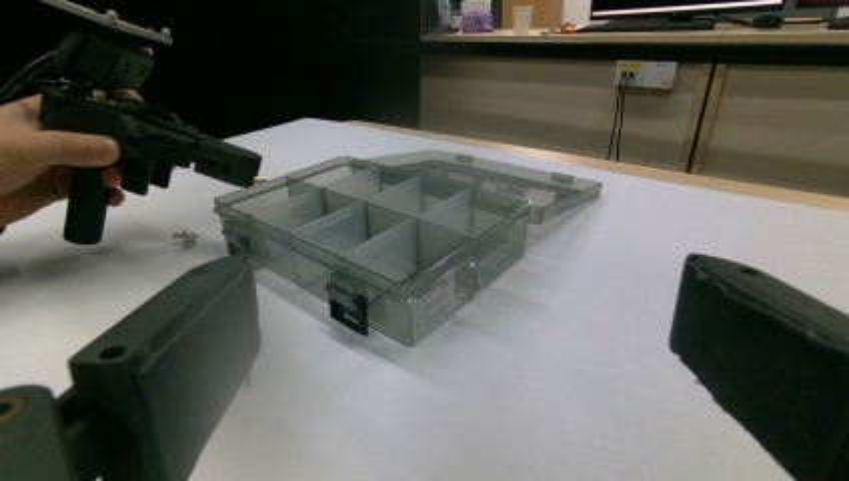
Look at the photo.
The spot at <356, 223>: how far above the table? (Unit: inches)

1.1 in

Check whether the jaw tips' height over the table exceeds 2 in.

Yes

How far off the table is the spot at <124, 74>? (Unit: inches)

5.0 in

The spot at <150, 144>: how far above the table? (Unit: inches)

3.5 in

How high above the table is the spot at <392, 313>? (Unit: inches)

0.8 in

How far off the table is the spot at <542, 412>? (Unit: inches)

0.0 in

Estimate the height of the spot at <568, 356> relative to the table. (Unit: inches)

0.0 in

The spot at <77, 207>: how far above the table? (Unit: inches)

1.8 in

